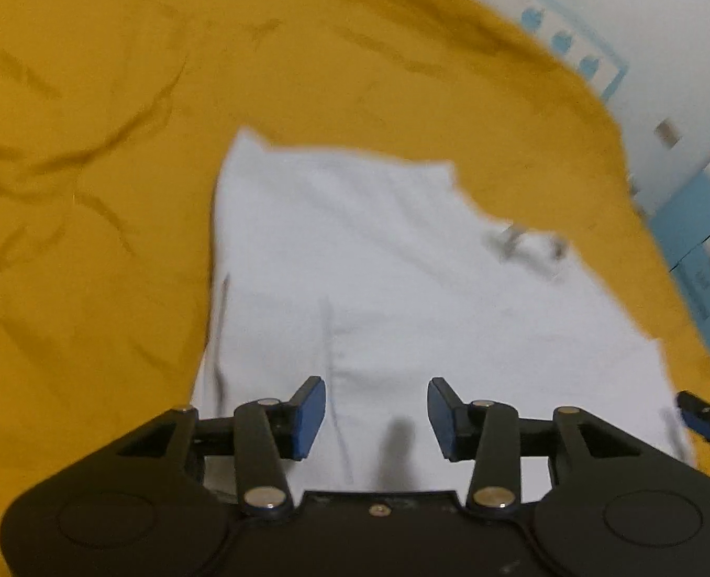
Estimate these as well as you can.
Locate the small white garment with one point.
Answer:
(398,273)
